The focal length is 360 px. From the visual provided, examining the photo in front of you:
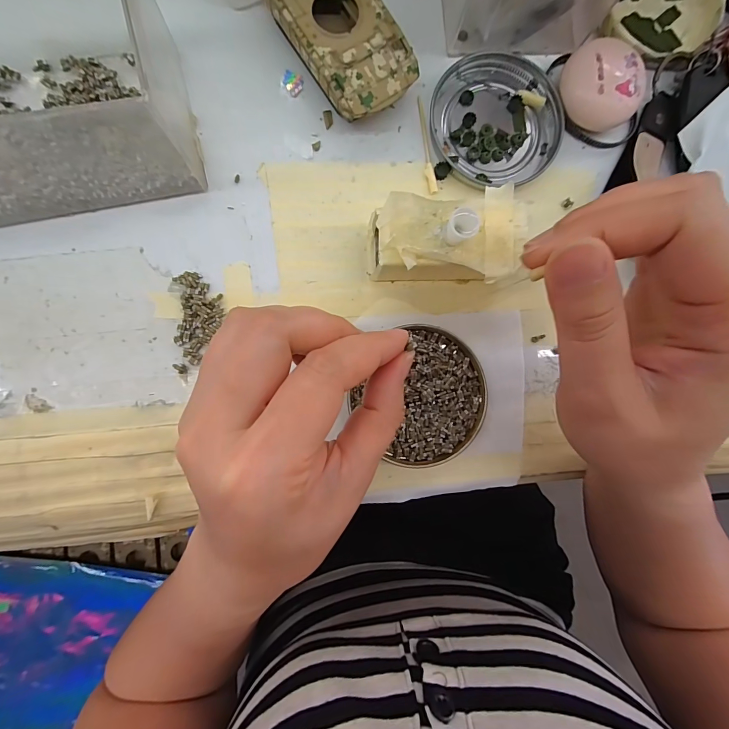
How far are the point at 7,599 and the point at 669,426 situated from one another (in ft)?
2.277

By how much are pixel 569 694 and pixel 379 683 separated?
9.1cm

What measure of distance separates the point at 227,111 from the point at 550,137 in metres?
0.196

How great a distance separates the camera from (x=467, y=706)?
169 millimetres

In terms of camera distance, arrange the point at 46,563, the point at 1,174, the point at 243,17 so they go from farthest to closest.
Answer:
the point at 46,563
the point at 243,17
the point at 1,174

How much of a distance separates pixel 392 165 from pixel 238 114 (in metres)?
0.094

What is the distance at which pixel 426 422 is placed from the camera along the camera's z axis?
0.205m

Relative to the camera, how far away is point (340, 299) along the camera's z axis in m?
0.209

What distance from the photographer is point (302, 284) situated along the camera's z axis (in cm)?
20.7

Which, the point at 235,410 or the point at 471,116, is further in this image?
the point at 471,116

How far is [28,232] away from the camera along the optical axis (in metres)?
0.196

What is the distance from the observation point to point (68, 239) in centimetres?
19.9

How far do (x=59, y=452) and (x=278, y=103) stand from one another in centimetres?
23.1

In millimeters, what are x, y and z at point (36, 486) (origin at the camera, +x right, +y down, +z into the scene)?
(-174, 64, 188)

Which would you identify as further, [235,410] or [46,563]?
[46,563]

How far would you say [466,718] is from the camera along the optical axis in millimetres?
166

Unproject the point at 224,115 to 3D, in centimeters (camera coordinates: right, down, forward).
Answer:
(-8.1, -14.4, 20.6)

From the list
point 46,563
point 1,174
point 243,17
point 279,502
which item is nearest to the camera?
point 279,502

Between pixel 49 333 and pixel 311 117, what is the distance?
193 mm

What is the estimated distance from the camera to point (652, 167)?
0.214 metres

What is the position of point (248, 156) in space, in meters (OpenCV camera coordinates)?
(-0.067, -0.121, 0.206)

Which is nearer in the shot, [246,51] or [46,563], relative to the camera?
[246,51]

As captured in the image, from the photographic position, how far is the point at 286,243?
0.208 metres
